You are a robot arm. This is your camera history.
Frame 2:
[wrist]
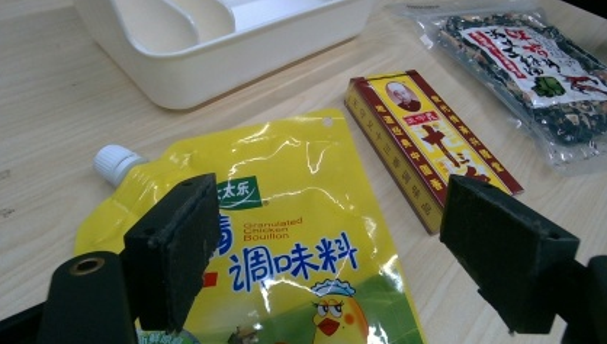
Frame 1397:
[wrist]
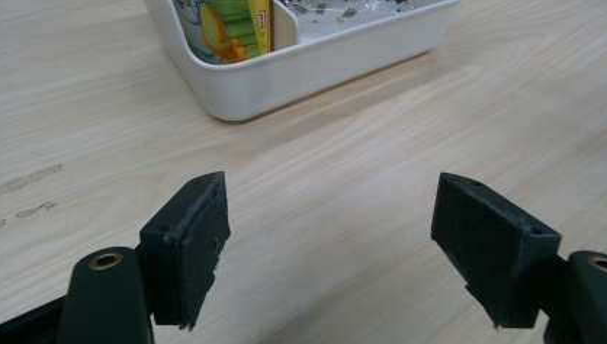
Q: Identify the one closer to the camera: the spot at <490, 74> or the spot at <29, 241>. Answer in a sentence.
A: The spot at <29, 241> is in front.
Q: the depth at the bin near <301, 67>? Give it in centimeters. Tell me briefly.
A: Maybe 19.7 cm.
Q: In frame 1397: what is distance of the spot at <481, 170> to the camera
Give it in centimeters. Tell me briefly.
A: Estimated at 20.0 cm.
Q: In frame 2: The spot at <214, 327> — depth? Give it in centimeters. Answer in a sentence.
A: That's 12.3 cm.
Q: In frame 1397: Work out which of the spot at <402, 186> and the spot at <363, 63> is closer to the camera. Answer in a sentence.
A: The nearer one is the spot at <402, 186>.
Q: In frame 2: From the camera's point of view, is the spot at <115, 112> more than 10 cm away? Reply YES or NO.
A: YES
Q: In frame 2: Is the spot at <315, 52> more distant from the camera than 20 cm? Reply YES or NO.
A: YES
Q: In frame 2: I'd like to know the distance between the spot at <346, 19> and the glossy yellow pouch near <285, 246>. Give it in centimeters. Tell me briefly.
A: 20.7 cm
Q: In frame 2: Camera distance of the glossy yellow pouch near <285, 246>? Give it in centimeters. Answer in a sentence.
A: The glossy yellow pouch near <285, 246> sits about 14.9 cm away.
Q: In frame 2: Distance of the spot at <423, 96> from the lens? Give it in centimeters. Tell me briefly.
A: About 22.7 cm.
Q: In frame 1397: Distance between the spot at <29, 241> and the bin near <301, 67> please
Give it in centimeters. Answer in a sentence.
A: It's about 17.5 cm.
